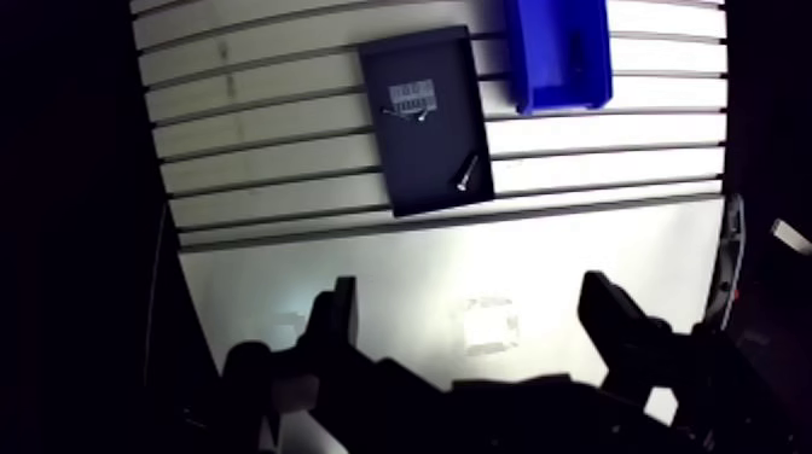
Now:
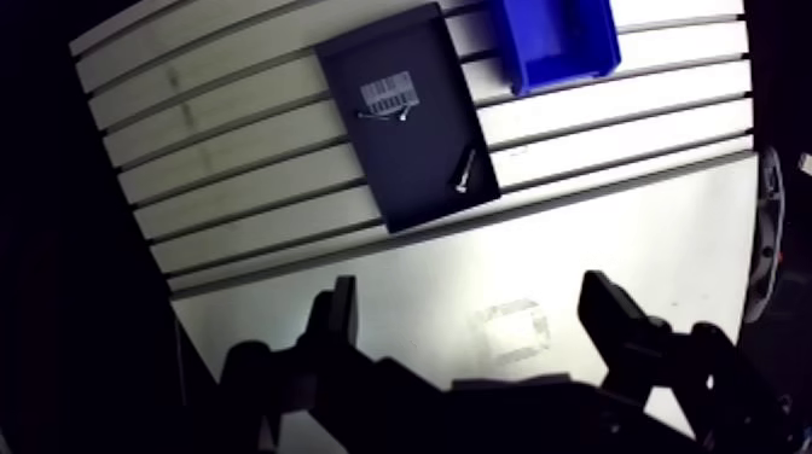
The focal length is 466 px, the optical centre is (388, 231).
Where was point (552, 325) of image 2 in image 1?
[521, 324]
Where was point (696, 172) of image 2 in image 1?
[667, 204]
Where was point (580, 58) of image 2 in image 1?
[578, 91]
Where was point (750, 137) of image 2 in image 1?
[720, 181]
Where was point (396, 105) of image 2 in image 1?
[417, 107]
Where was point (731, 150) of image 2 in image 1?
[702, 190]
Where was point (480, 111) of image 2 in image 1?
[488, 124]
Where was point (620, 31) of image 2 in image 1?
[615, 74]
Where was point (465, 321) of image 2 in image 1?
[446, 310]
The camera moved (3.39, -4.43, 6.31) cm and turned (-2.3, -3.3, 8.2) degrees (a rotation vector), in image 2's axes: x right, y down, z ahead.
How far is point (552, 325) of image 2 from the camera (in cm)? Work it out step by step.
Same point in image 1: (521, 324)
Lens distortion: too large to triangulate
Depth ≈ 56.1 cm
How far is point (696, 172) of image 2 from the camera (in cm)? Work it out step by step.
Same point in image 1: (667, 204)
Lens distortion: too large to triangulate
Depth ≈ 47.4 cm
